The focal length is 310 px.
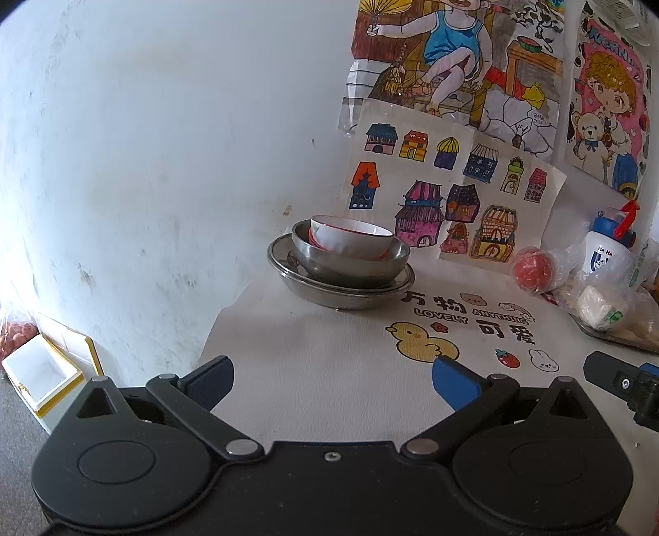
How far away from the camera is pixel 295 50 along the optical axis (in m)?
0.386

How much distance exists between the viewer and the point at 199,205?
513mm

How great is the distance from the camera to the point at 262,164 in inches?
18.68

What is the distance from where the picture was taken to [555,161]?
1.337ft

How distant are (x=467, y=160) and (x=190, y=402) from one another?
0.494 m

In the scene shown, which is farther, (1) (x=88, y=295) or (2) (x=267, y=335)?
(1) (x=88, y=295)

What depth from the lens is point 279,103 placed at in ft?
1.406

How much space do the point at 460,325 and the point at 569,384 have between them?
0.816ft

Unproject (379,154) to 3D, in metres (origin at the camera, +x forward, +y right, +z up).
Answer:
(0.449, 0.073, 0.202)

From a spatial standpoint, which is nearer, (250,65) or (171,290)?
(250,65)

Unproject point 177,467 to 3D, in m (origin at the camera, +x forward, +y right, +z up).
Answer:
(0.046, -0.030, -0.035)

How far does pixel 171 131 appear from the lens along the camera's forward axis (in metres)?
0.456

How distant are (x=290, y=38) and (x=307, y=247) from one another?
37.5 cm

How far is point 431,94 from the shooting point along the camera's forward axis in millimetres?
398

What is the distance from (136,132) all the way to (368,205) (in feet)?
1.554

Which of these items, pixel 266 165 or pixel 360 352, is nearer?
pixel 360 352

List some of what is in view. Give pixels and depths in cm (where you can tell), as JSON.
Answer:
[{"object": "white box", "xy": [36, 379]}, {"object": "steel plate", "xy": [340, 292], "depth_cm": 27.3}, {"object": "steel bowl", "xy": [349, 264], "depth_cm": 28.7}]

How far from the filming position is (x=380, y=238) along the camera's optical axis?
29.2cm
